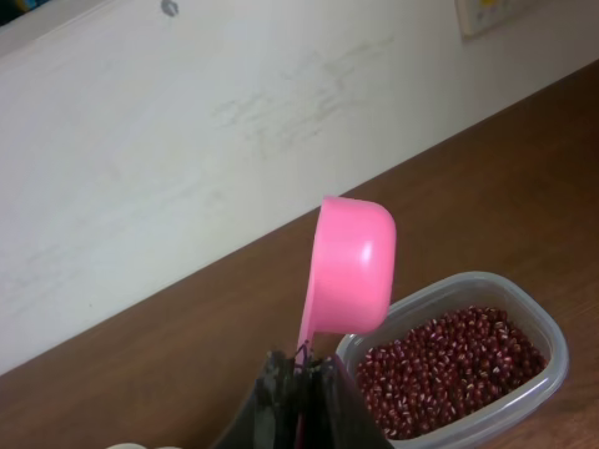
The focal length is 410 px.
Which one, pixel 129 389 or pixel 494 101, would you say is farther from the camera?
pixel 494 101

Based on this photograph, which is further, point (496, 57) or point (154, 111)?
point (496, 57)

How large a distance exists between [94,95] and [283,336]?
36.9 cm

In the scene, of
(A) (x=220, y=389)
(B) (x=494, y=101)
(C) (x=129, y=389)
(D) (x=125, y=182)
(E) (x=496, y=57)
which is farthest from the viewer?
(B) (x=494, y=101)

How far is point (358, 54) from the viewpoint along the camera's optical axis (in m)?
0.545

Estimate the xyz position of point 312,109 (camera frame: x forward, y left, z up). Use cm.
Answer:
(56.8, -1.9, 16.2)

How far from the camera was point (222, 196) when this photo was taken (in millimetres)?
603

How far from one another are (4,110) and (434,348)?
0.537 metres

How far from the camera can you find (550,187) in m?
0.476

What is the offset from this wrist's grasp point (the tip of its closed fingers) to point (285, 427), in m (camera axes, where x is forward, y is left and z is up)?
(-0.032, 0.005, 0.003)

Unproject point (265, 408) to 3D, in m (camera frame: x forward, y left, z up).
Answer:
(0.065, 0.005, -0.030)

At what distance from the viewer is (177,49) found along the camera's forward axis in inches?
19.33

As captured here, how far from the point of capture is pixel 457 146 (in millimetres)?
618

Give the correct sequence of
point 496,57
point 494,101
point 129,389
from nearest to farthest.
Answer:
point 129,389, point 496,57, point 494,101

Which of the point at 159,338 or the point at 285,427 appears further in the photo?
the point at 159,338

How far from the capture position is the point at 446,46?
22.38 inches

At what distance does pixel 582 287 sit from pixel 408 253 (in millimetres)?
182

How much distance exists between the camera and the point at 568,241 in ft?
1.345

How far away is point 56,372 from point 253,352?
0.340 metres

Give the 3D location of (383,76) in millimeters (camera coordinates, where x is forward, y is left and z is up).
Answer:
(569, -120, 210)

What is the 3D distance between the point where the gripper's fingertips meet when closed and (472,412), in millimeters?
243

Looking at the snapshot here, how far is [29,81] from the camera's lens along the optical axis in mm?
472

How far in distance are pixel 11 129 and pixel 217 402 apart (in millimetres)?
404

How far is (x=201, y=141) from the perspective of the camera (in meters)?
0.555

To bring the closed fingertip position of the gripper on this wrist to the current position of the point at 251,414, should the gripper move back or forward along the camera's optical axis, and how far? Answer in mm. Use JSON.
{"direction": "back", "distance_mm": 32}

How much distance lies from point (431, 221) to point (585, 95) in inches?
12.66

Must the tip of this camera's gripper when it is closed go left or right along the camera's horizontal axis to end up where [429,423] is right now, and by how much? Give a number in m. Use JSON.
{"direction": "right", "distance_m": 0.092}
